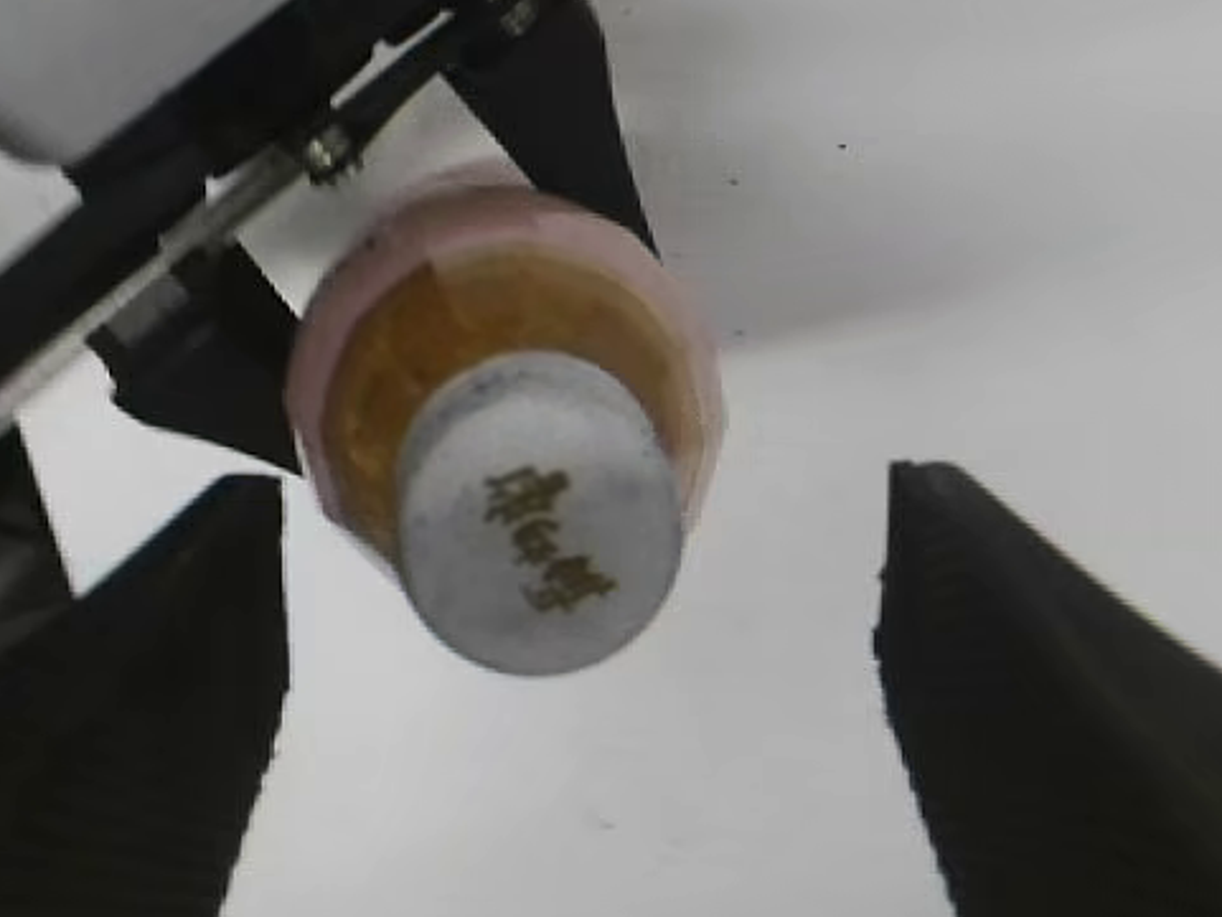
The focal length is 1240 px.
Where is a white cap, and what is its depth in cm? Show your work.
Position in the image: (539, 532)
Edge pixels: (539, 354), (539, 674)
Apparent size = 674 - 354 = 320 px
Real size: about 3.1 cm
Distance = focal length * real size / apparent size = 1240 * 3.1 / 320 = 12.0 cm
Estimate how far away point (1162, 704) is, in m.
0.078
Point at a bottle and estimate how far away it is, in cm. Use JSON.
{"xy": [506, 400], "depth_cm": 11.2}
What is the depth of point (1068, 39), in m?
0.334
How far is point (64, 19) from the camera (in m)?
0.111
